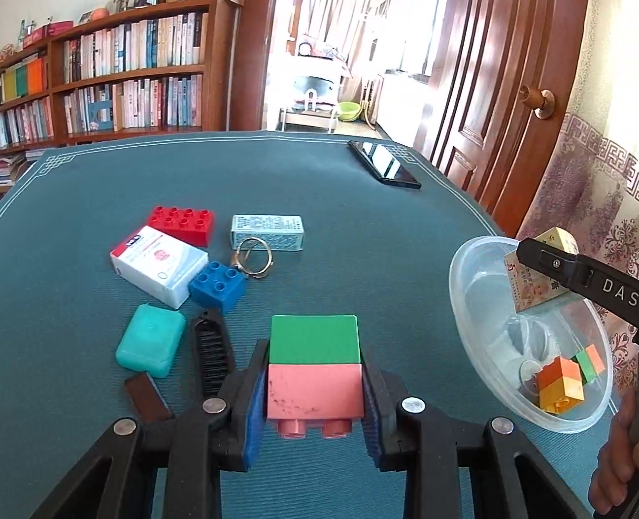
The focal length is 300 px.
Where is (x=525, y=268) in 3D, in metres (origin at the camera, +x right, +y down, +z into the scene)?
(0.146, 0.005, 0.178)

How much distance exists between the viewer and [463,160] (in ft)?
2.82

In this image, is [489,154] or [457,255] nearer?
[457,255]

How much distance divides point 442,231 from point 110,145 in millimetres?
562

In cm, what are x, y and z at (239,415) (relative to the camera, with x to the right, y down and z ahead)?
(-2.1, 4.1, 7.0)

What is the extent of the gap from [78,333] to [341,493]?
215mm

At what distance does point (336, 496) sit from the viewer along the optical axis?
0.13m

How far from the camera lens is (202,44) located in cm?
82.0

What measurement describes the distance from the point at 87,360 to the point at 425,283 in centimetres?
29.6

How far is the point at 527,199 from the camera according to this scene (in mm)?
555

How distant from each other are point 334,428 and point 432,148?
1231mm

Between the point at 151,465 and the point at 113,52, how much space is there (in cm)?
138.0

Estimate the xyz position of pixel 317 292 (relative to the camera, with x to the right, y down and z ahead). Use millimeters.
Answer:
(-2, 27, 250)

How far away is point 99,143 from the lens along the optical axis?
0.43 meters

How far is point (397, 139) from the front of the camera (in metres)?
3.35

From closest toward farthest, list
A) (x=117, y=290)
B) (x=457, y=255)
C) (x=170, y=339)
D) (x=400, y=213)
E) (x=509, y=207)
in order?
(x=170, y=339), (x=117, y=290), (x=457, y=255), (x=400, y=213), (x=509, y=207)

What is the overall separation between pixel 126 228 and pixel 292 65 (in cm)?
418.0

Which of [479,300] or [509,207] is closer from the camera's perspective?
[479,300]

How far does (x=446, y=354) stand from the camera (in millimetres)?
221

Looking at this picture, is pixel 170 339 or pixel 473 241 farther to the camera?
pixel 473 241

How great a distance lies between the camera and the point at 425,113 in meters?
1.21

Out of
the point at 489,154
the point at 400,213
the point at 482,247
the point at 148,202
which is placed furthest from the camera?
the point at 489,154

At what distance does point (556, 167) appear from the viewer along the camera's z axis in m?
0.42
